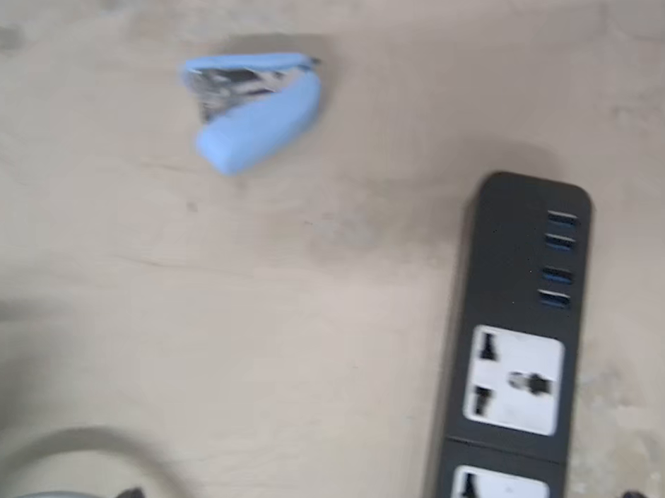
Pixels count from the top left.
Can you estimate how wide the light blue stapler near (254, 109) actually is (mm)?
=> 54
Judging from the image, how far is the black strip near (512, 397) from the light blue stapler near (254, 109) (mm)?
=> 158
